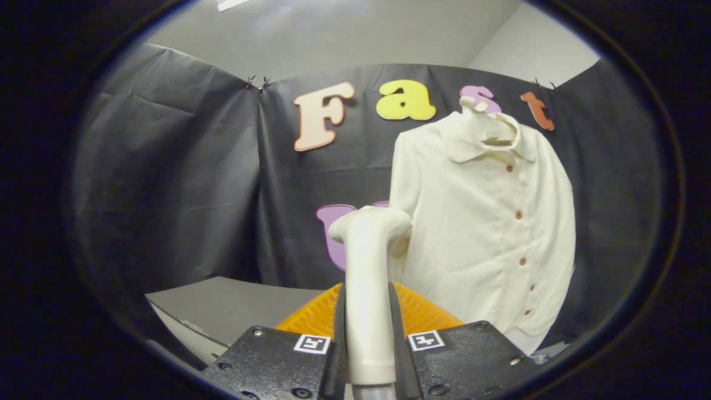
- cream button-up shirt (x, y): (493, 223)
- garment steamer position in the image: (367, 278)
- point (372, 165) camera depth: 665 mm
- the grey tabletop depth value: 314 mm
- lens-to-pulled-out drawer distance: Not in frame
